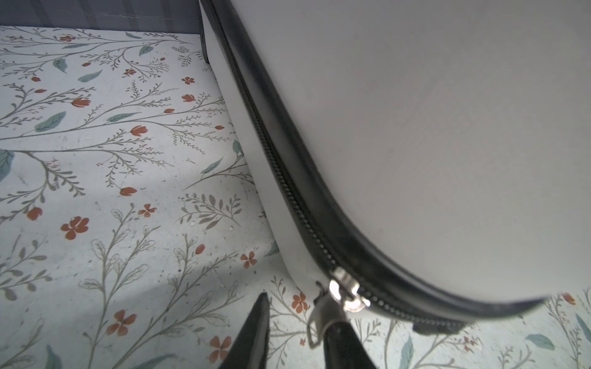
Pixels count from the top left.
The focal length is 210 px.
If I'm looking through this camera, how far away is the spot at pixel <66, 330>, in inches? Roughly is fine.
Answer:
approx. 5 in
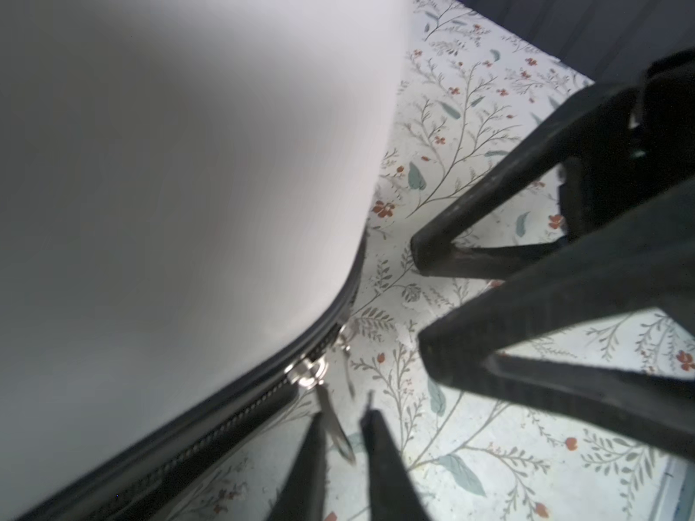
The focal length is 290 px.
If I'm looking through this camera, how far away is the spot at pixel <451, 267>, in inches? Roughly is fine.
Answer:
approx. 5 in
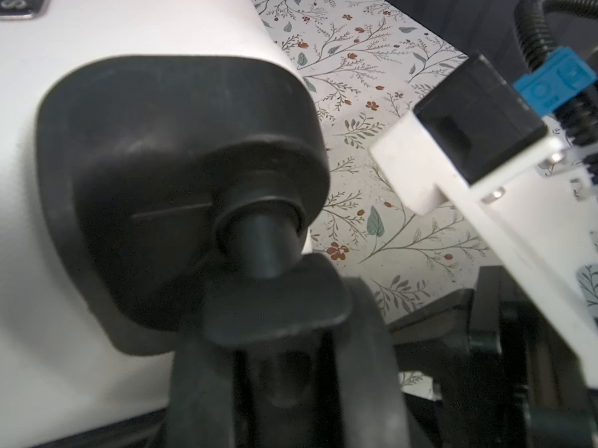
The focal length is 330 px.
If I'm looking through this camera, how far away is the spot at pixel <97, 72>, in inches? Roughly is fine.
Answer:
approx. 3 in
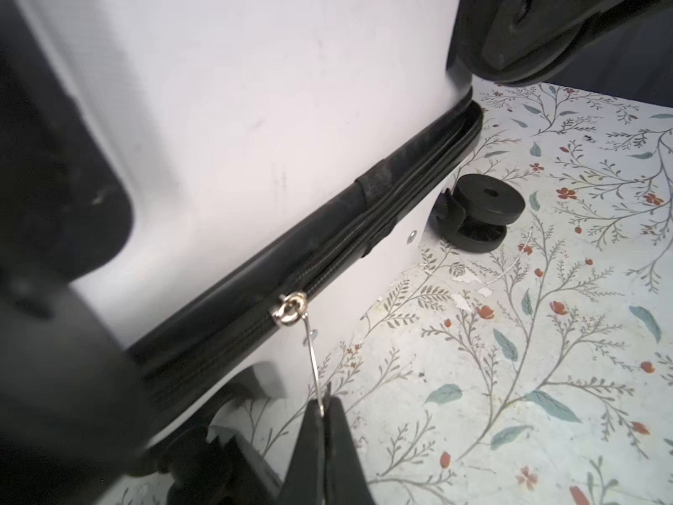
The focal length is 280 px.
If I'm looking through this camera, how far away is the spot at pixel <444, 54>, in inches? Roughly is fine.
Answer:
approx. 6 in
